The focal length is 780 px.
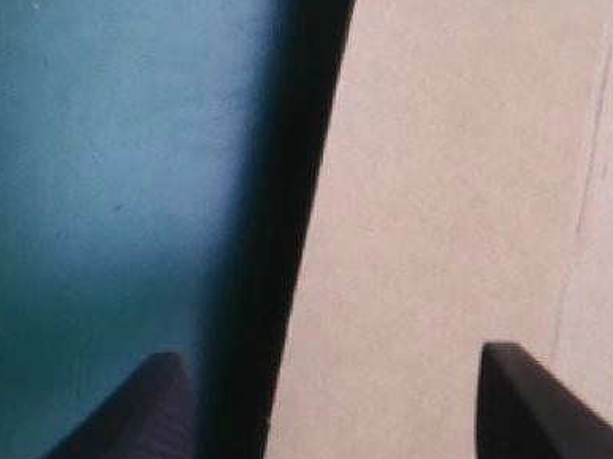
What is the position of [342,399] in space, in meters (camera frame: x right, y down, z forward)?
(0.009, 0.043, 0.201)

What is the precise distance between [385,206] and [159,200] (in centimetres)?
5.9

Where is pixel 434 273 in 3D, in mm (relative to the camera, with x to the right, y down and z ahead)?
(35, 12, 214)

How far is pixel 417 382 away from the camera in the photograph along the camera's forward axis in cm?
21.2

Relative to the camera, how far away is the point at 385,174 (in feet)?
0.68

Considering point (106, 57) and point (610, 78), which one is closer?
point (106, 57)

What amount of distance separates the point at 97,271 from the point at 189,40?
60 millimetres

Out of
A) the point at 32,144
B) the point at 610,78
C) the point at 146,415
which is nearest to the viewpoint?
the point at 146,415

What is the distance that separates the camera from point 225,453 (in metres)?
0.20

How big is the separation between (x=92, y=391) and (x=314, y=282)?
58 millimetres

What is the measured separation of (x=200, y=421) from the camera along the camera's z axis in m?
0.19

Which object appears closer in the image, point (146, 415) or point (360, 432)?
point (146, 415)

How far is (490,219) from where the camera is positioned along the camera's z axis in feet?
0.73

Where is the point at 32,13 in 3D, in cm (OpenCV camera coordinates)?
(-6.1, -4.9, 17.7)

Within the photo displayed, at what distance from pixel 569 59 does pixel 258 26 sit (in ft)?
0.32

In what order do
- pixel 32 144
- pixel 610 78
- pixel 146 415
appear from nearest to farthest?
pixel 146 415
pixel 32 144
pixel 610 78

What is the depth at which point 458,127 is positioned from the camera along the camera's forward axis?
216mm

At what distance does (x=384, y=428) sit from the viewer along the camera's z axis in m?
0.21

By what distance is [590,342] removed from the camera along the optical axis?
0.24 metres

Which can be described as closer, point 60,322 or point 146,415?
point 146,415

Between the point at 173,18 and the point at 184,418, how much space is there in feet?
0.36

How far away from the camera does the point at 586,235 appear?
239 mm

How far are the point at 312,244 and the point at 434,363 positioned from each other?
0.164ft
